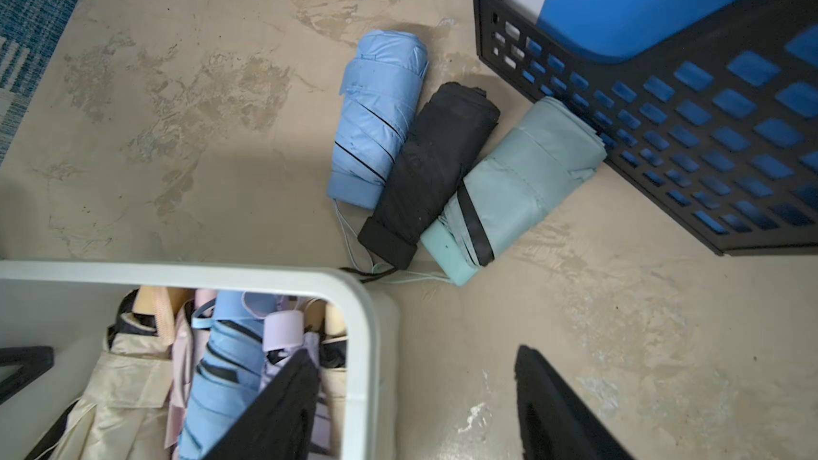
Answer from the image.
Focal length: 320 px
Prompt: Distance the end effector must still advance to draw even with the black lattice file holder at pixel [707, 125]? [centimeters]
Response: 10.8

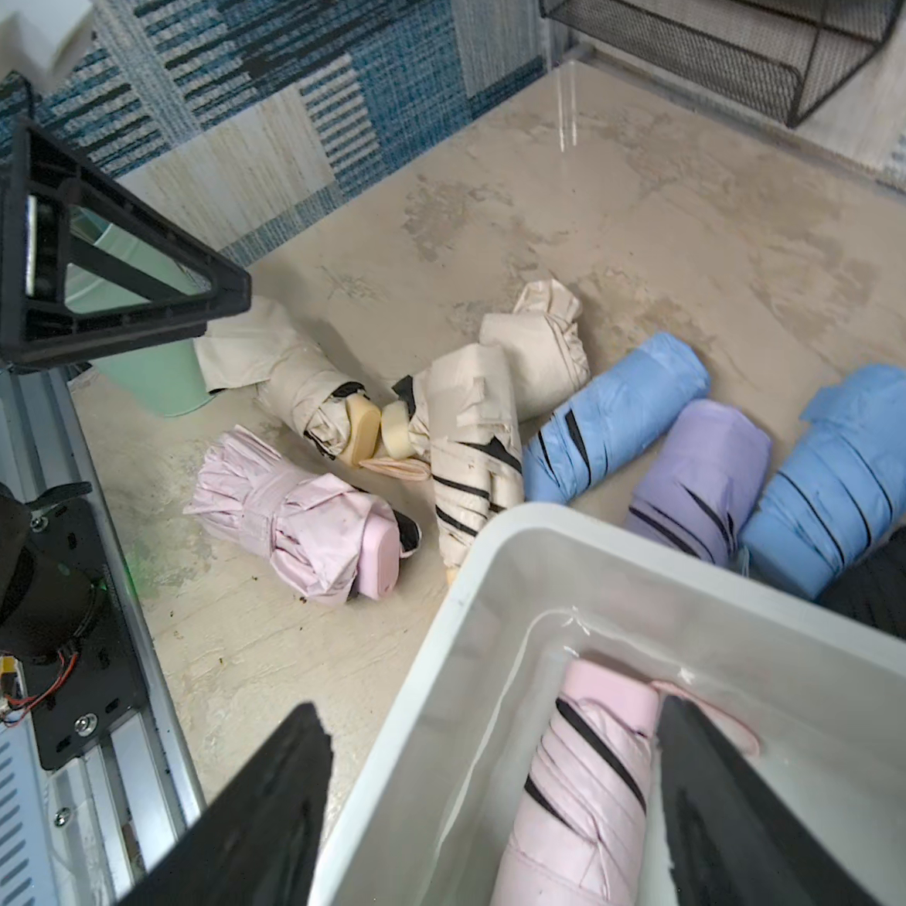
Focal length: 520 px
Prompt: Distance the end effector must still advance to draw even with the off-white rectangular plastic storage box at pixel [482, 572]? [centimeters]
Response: 10.8

